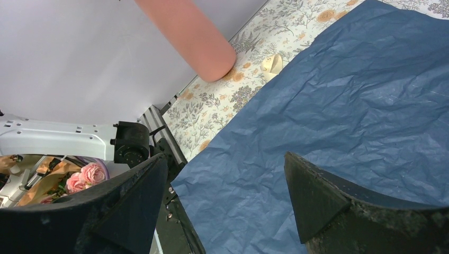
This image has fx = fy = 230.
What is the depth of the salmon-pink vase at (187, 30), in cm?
54.7
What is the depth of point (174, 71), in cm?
77.0
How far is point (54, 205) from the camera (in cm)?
6.7
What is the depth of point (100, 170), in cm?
70.4
